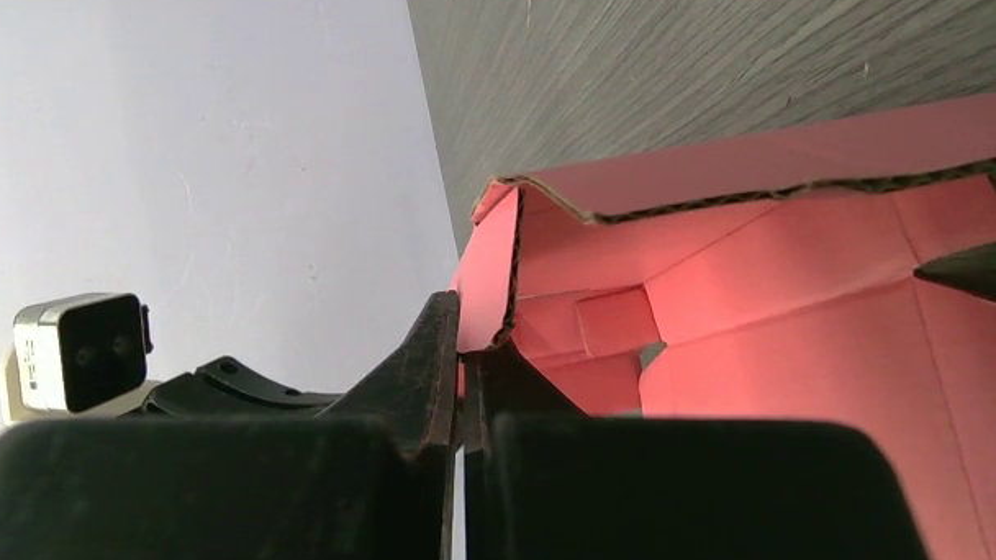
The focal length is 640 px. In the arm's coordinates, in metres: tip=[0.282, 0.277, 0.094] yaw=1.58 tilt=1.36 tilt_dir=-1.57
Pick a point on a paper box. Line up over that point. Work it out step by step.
Paper box: pixel (764, 262)
Going straight down, the gripper lands at: (767, 260)
Error right in the picture ≈ 0.000 m
Error up in the picture ≈ -0.001 m
Picture right, in the arm's axes = (cos(yaw), sin(yaw)) = (cos(1.58), sin(1.58)) = (-0.009, 1.000)
Picture up, in the arm's axes = (-sin(yaw), cos(yaw)) = (-1.000, -0.009)
Move = error right · picture right + error up · picture up = 0.000 · (-0.009, 1.000) + (-0.001) · (-1.000, -0.009) = (0.001, 0.000) m
Target = tip + move = (0.282, 0.277) + (0.001, 0.000) = (0.283, 0.277) m
Length of the move = √(0.001² + 0.000²) = 0.001 m
Lined up to begin with (within 0.02 m)? 0.001 < 0.02, so yes
